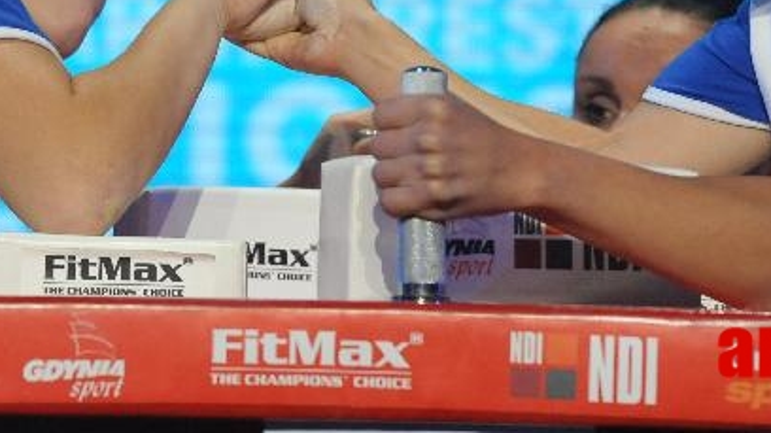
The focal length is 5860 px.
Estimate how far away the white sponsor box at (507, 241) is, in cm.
409.7
